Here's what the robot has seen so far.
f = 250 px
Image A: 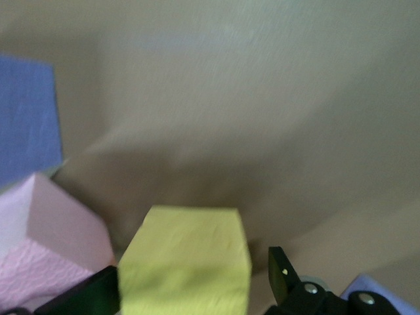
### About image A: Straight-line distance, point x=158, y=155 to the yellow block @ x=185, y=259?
7.2 cm

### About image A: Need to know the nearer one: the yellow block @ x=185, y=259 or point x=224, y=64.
the yellow block @ x=185, y=259

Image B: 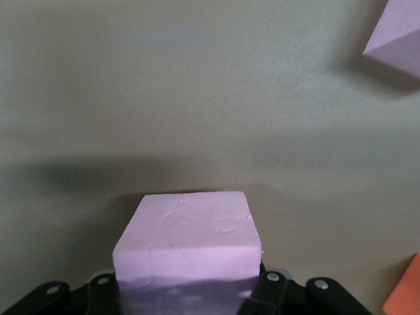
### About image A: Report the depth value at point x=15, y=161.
13.1 cm

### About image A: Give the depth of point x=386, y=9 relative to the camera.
14.6 cm

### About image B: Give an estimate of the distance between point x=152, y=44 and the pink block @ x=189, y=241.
15.1 cm

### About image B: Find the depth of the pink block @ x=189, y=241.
10.8 cm

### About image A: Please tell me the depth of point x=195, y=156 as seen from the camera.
16.5 cm

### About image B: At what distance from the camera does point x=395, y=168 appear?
20.7 cm

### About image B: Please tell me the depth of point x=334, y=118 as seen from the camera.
20.0 cm

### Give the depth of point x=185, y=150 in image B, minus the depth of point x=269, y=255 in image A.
6.0 cm

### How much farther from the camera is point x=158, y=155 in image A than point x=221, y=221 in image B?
3.9 cm

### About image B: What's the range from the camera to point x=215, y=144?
20.2 cm

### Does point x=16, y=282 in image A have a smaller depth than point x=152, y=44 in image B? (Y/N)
Y

